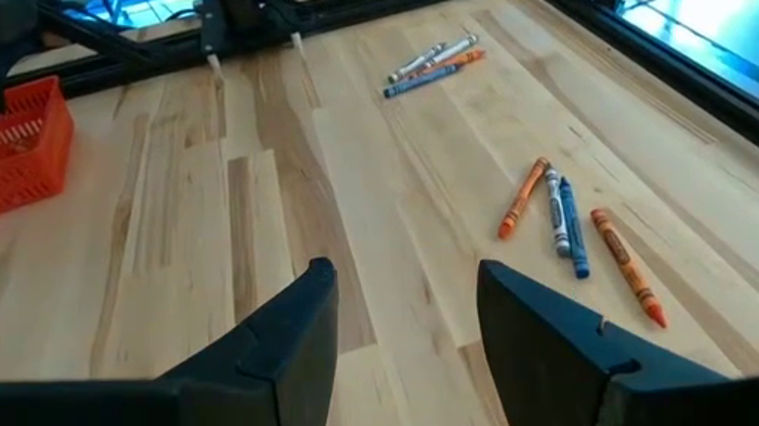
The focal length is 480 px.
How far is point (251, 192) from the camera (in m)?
0.416
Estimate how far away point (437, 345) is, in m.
0.288
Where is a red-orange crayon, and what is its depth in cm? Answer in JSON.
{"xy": [643, 293], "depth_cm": 28.6}
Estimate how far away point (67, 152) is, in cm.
50.4
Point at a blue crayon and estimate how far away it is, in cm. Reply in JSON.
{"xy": [580, 261], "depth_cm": 30.6}
